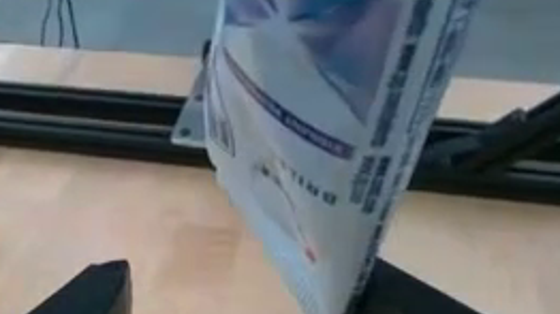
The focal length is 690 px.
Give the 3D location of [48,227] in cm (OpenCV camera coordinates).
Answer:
(-16.5, 5.0, 47.4)

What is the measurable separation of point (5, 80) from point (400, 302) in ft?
2.026

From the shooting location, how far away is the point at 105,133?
1.803ft

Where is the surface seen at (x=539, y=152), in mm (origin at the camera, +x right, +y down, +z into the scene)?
(188, -3, 548)

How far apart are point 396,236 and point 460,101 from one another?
0.196 m

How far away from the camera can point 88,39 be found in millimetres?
2494

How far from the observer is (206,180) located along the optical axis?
0.527 m

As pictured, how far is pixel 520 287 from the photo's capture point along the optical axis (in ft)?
1.491

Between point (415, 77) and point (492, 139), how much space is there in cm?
46.4

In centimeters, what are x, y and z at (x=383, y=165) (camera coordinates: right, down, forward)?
(1.0, 0.1, 7.4)

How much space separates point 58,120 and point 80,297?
509 mm

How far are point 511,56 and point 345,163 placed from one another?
2.543 meters

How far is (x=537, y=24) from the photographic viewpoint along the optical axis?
2710 millimetres

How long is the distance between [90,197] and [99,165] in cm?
4.1

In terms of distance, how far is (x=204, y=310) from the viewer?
42.2 cm

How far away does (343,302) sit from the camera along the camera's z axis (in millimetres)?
95

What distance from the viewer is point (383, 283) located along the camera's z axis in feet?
0.315

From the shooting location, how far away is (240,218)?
49.4cm
